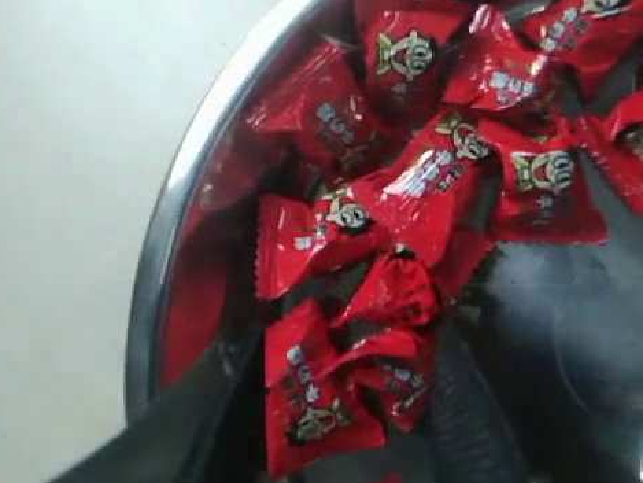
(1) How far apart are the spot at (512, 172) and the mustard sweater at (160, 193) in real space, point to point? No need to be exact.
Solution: no mustard sweater in view
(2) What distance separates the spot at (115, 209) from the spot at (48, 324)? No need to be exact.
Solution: 4 cm
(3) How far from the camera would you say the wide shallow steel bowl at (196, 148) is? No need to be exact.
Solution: 17 cm
